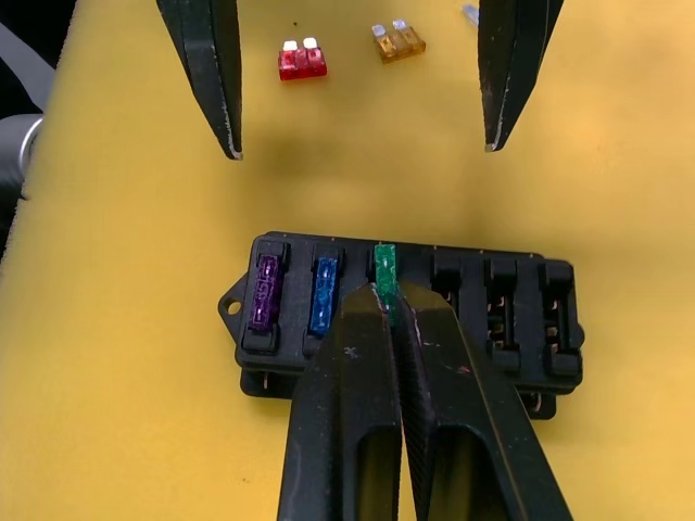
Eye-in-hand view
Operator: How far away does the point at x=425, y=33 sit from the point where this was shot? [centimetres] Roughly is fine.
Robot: Its depth is about 18 centimetres.
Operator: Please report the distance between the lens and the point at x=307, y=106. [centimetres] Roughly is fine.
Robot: 17 centimetres.
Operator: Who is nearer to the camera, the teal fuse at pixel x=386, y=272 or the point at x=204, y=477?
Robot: The closer one is the teal fuse at pixel x=386, y=272.
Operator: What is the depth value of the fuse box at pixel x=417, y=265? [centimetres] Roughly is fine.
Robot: The fuse box at pixel x=417, y=265 sits about 12 centimetres away.
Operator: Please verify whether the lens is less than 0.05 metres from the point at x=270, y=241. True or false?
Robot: false
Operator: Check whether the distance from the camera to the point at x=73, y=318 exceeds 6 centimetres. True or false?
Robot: true
